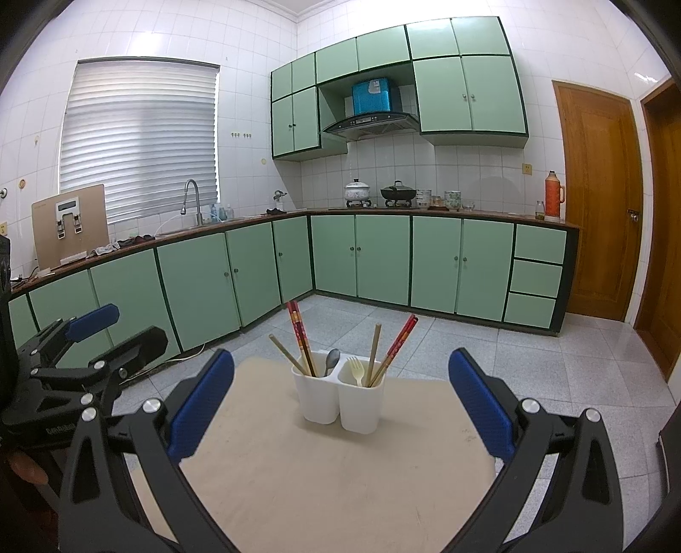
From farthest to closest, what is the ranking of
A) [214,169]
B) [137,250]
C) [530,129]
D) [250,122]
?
1. [250,122]
2. [214,169]
3. [530,129]
4. [137,250]

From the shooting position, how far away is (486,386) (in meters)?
0.08

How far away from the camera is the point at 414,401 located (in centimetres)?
47.3

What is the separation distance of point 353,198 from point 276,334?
4.195 feet

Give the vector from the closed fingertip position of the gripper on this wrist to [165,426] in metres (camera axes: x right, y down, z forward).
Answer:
(-0.062, 0.015, -0.065)

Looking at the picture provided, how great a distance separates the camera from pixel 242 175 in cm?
218.3

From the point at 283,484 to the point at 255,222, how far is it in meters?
1.71

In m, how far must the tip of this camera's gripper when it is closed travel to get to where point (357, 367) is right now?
0.32

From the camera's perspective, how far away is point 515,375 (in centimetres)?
111.4

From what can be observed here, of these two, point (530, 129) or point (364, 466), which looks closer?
point (364, 466)

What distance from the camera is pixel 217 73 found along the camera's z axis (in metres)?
1.64

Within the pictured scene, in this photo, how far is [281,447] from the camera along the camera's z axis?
0.38 meters

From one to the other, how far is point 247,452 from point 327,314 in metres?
1.70

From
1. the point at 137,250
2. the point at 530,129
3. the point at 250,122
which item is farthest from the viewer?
the point at 250,122

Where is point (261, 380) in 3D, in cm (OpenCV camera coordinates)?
(-18.7, 23.6, 55.3)

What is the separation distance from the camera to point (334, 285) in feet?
7.61

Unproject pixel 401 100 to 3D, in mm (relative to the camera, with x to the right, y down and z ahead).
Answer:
(543, -1625, 1937)

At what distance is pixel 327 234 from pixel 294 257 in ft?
1.12

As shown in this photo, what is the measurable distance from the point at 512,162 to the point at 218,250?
228.3 cm

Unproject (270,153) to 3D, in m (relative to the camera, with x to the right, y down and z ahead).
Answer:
(-0.734, -1.277, 2.386)

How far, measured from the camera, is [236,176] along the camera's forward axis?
6.961 feet

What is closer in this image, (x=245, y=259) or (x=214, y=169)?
(x=245, y=259)

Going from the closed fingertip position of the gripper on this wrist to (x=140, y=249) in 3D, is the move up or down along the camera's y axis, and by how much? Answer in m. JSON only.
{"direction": "up", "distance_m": 0.197}

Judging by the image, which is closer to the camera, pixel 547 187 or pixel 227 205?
pixel 547 187

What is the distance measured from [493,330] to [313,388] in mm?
1631

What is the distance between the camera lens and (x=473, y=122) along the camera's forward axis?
1.36 metres

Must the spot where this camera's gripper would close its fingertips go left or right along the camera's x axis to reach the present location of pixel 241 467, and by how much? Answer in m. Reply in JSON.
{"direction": "left", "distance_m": 0.166}
